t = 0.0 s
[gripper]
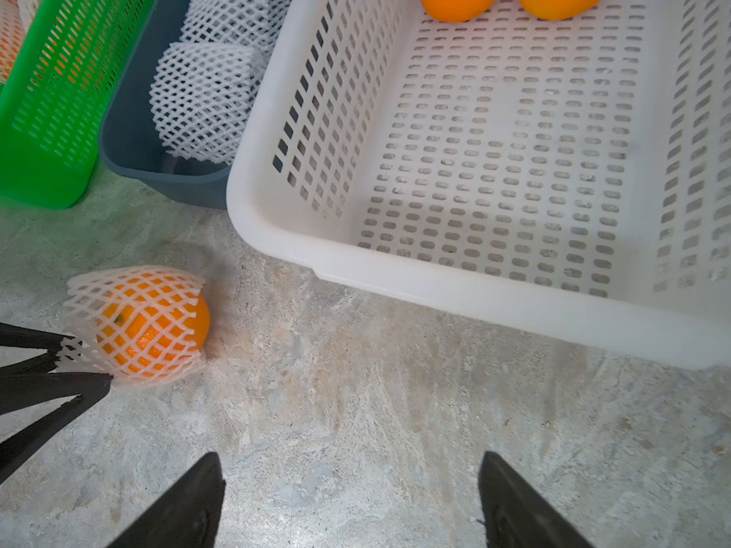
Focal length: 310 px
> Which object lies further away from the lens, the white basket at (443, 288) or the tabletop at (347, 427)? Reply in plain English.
The tabletop, by depth.
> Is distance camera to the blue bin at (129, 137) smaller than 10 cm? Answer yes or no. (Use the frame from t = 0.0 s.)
no
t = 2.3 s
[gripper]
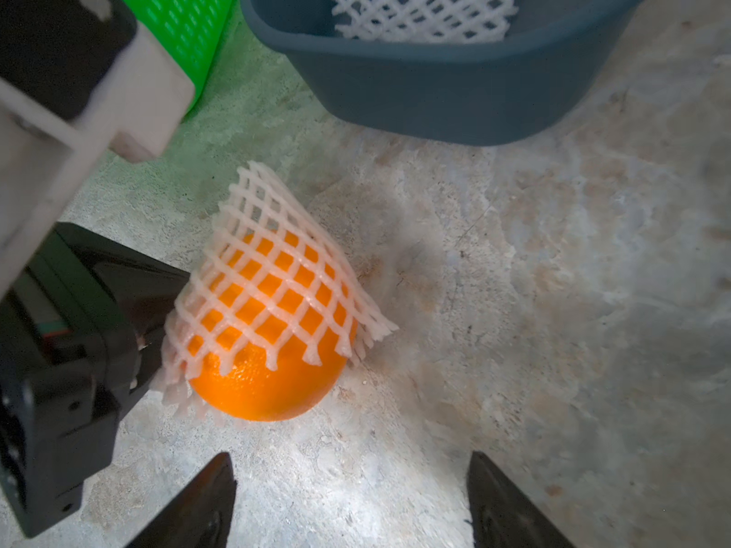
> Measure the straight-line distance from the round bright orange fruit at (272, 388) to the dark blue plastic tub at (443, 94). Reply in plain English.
It's about 12.3 cm.
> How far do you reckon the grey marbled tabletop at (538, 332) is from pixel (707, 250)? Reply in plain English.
The distance is about 6.5 cm.
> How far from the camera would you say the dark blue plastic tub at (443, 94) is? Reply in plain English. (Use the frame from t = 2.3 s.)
Depth: 12.4 cm.
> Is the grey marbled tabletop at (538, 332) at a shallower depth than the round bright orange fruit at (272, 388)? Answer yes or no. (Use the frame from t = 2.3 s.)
no
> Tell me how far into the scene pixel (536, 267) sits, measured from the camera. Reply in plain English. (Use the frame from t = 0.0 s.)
Its depth is about 22.1 cm.
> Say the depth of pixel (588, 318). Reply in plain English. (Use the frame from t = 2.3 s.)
Somewhere near 13.4 cm.
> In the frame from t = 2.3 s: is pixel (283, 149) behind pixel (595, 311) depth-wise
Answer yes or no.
yes
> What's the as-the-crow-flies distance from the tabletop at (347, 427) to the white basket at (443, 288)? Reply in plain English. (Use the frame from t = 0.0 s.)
I get 13.8 cm.
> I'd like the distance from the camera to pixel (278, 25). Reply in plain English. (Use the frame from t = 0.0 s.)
Its depth is about 29.6 cm.
